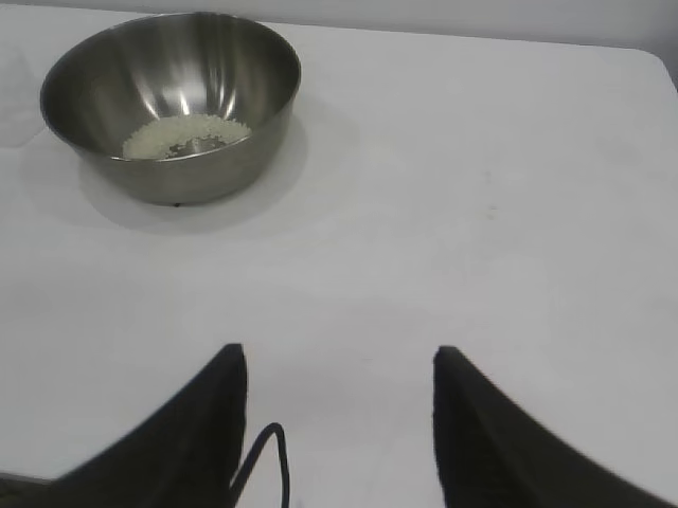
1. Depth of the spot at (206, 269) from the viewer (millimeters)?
425 mm
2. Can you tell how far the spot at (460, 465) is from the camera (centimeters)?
10.1 cm
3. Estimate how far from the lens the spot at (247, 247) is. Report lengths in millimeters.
440 mm
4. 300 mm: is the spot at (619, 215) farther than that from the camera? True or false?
true
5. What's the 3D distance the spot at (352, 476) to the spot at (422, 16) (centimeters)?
56.6 cm
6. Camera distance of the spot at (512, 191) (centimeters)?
48.4 cm
